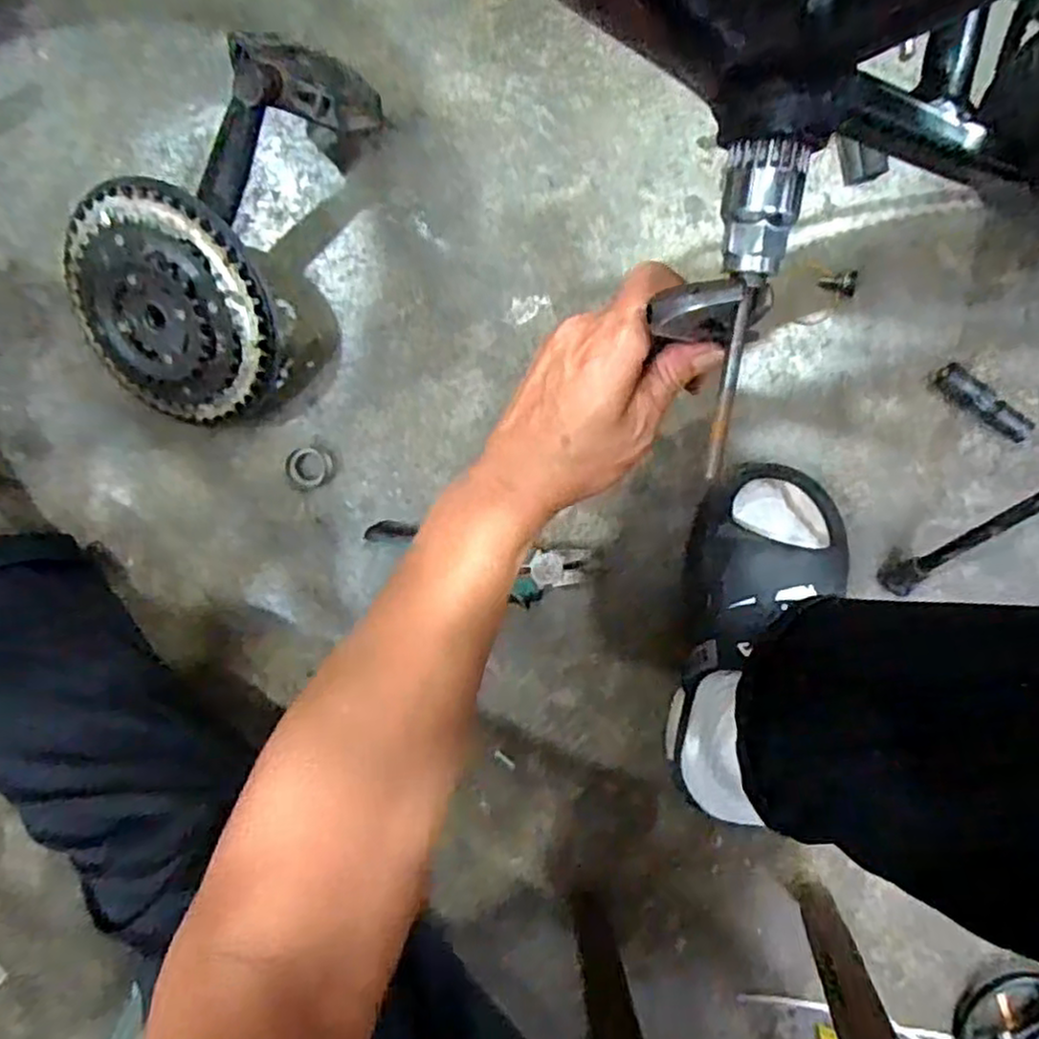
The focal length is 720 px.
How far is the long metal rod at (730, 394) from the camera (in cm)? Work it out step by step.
Edges: (748, 284), (710, 482)
True size ≈ 8.7 cm
Size in pixels = √((748 - 710)² + (482 - 284)²) = 202 px
Depth = focal length × true size / size in pixels = 720 × 8.7 / 202 = 31.0 cm
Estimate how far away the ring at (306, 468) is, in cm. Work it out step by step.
Edges: (284, 468), (335, 468)
True size ≈ 4.1 cm
Size in pixels = 335 - 284 = 51 px
Depth = focal length × true size / size in pixels = 720 × 4.1 / 51 = 57.9 cm
